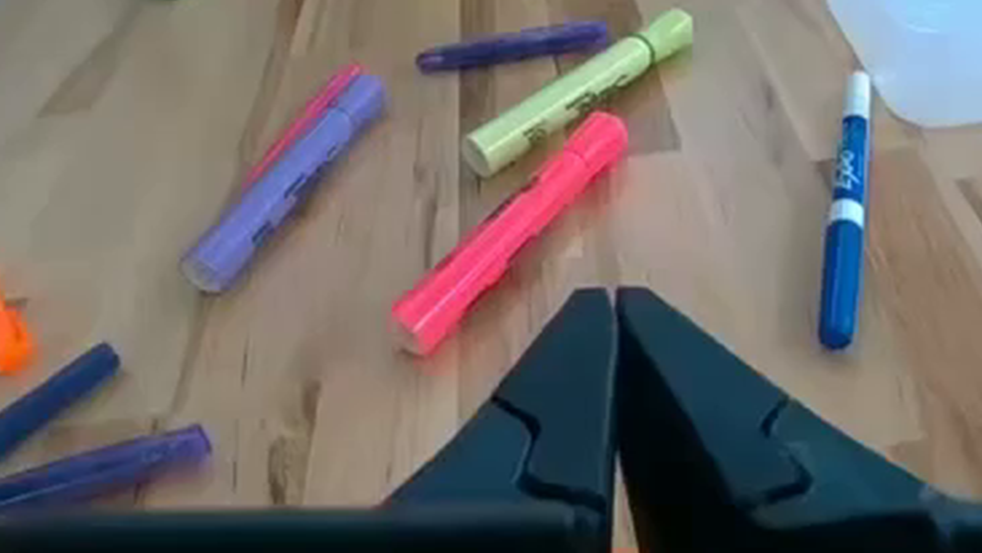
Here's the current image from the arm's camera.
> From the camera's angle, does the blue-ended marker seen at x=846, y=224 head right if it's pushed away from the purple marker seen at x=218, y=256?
yes
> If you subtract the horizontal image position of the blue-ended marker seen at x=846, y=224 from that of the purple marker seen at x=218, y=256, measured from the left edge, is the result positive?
no
